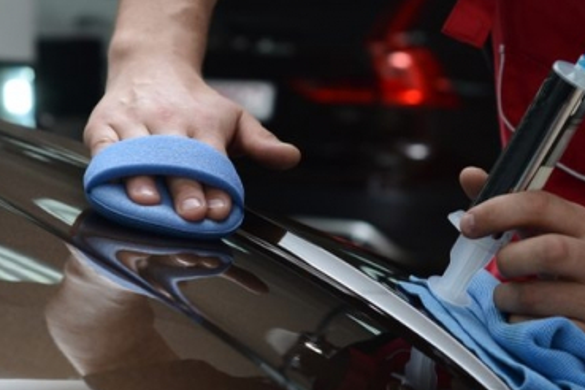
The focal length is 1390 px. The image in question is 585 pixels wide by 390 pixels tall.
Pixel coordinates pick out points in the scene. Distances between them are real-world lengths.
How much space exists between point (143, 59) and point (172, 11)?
0.35 feet

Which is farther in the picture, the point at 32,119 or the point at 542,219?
the point at 32,119

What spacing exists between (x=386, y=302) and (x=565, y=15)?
45cm

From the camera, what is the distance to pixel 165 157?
2.91ft

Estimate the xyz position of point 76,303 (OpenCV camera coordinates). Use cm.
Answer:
(-11, 6, 73)

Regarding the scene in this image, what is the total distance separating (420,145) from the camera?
397 centimetres

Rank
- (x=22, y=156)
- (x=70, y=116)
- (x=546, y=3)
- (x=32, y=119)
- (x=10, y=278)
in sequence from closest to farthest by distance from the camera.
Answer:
(x=10, y=278) → (x=22, y=156) → (x=546, y=3) → (x=32, y=119) → (x=70, y=116)

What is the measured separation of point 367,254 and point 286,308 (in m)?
0.29

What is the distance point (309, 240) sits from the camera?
1032mm

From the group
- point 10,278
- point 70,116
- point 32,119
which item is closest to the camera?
point 10,278

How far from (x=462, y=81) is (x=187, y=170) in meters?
3.12

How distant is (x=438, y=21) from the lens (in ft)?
13.4

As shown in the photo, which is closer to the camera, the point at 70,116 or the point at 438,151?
the point at 438,151

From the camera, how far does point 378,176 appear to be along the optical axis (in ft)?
13.1

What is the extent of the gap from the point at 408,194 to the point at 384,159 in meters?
0.12

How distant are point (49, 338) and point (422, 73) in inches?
133

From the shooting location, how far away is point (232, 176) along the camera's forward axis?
92cm

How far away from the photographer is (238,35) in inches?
173

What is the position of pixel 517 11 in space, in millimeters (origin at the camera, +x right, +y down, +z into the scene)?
(209, -170, 1291)

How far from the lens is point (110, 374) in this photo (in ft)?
2.20

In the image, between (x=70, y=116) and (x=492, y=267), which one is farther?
(x=70, y=116)

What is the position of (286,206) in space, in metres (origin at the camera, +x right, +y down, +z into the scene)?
(-0.02, 0.04, 4.13)

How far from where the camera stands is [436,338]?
2.85 ft
